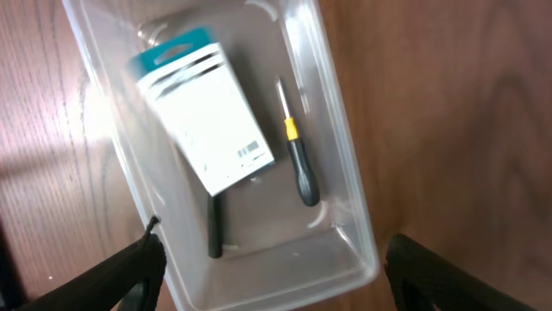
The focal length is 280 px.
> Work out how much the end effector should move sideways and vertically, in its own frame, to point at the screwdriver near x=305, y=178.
It's 36 mm right and 90 mm down in the gripper's frame.
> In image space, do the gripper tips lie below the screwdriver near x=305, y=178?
Yes.
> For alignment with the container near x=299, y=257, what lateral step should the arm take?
Roughly 31 mm right for the container.
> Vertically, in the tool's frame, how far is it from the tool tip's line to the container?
You need 184 mm down.
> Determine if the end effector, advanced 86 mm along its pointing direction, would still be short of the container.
yes
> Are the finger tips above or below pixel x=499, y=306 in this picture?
The finger tips appear above pixel x=499, y=306 in the picture.
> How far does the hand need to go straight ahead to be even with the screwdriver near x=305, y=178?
About 214 mm along the axis.
